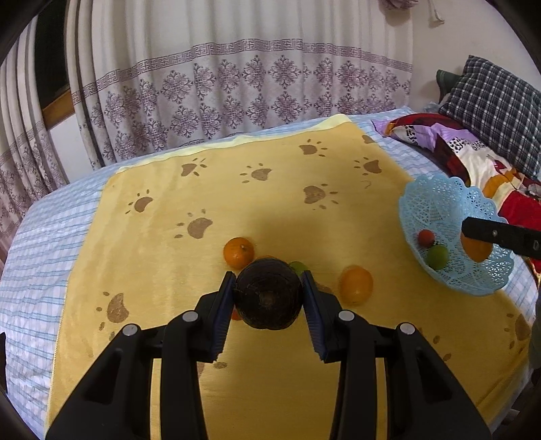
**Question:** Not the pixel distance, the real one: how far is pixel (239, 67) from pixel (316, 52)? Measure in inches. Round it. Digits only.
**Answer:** 13

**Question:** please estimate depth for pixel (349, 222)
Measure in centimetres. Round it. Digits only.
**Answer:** 28

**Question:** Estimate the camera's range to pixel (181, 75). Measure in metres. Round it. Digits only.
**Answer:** 0.60

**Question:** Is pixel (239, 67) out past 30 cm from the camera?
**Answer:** Yes

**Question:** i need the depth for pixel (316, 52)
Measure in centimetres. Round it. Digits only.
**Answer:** 63

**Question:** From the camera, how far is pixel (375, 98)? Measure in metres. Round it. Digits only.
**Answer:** 0.84

